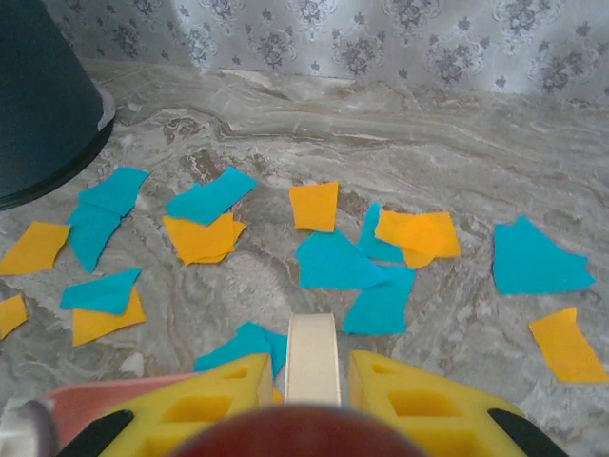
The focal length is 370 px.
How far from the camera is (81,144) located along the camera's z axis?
43.6cm

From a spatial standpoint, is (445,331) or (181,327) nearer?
(445,331)

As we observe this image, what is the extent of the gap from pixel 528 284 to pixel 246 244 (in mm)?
251

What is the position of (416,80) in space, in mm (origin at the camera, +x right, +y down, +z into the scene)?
(142, -190, 474)

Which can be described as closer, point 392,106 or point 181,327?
point 181,327

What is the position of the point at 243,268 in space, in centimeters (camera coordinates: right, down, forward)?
(-5.8, 3.7, 34.3)

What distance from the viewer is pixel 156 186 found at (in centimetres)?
41.4

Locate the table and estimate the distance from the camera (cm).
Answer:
(457, 142), 41.3 cm

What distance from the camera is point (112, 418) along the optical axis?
62mm

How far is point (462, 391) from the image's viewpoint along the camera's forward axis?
69 mm

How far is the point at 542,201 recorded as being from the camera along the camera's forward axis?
1.173ft

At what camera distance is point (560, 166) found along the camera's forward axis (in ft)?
1.249

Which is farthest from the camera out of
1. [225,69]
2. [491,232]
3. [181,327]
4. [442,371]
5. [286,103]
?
[225,69]

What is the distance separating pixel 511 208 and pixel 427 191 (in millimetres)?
79

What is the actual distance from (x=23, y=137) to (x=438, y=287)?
17.17 inches

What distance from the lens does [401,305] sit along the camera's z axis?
1.014ft

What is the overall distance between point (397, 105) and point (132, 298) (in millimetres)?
367

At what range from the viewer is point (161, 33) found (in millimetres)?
522
